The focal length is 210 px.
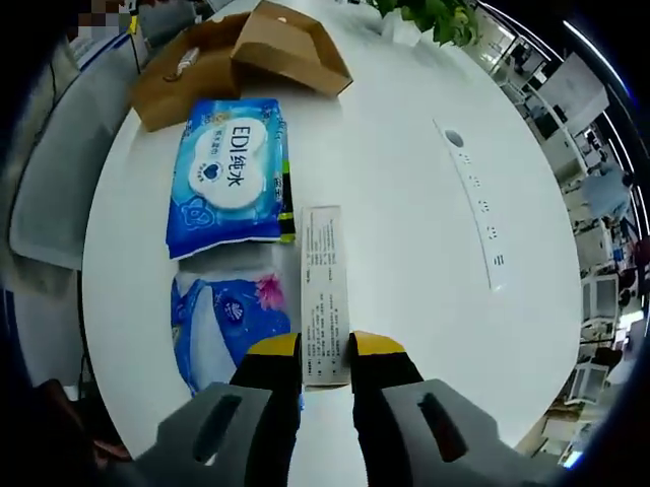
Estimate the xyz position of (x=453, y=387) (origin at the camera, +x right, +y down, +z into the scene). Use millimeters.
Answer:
(155, 179, 180)

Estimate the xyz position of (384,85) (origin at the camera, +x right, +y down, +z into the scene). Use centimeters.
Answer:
(10.5, -27.7, 30.1)

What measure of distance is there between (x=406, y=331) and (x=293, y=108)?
1.012 ft

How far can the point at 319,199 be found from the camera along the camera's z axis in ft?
0.71

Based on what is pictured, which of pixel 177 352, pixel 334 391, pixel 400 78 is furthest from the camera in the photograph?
pixel 400 78

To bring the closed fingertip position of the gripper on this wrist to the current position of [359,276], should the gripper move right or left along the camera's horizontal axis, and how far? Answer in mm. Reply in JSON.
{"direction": "right", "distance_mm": 20}

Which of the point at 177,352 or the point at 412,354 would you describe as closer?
the point at 177,352

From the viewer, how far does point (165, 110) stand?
7.40 inches

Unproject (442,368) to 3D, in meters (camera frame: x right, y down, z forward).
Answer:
(0.132, 0.147, 0.185)

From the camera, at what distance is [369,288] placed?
0.657 feet

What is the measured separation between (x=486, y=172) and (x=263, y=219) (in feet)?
1.19

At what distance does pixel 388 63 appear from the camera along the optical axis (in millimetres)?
338

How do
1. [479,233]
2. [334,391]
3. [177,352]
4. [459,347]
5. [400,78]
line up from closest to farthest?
[177,352]
[334,391]
[459,347]
[479,233]
[400,78]

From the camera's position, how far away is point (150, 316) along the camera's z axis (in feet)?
0.52

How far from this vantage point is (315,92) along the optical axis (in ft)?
0.88

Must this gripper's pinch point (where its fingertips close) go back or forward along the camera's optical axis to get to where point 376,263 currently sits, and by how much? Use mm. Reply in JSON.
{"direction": "forward", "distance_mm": 80}

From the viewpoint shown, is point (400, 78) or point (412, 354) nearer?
point (412, 354)

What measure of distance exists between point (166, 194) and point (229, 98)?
0.480ft

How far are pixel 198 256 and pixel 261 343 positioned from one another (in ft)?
0.44

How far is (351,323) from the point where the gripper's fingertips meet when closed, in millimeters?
67

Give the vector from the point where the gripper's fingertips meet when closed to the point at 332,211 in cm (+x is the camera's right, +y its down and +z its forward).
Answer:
(-0.7, -7.6, 2.3)

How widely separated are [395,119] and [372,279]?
240 millimetres

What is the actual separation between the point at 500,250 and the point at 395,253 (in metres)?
0.19

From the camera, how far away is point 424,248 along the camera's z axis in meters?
0.22

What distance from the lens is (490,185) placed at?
273 millimetres

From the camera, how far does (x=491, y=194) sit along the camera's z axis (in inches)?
10.50

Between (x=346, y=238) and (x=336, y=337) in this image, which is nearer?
(x=336, y=337)
